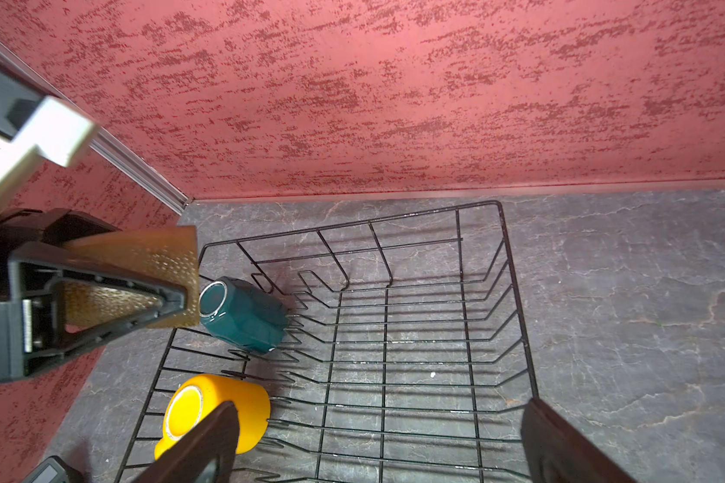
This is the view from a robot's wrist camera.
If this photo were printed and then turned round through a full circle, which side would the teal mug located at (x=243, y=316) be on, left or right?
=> left
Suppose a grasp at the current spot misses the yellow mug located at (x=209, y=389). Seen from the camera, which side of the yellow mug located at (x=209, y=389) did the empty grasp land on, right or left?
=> right
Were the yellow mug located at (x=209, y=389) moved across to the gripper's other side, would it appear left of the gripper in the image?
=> no
